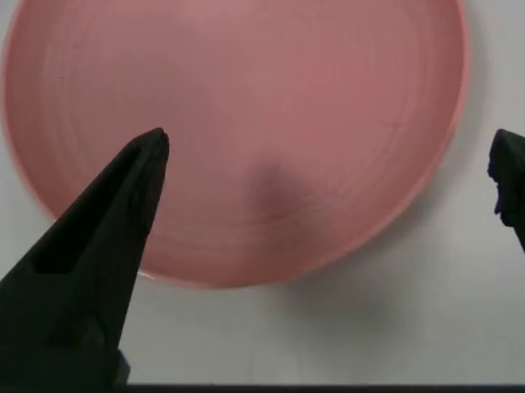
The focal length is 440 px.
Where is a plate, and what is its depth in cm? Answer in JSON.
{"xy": [233, 93], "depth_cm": 17.7}
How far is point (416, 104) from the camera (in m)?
0.153
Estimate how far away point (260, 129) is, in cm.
17.1
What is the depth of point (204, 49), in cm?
18.3
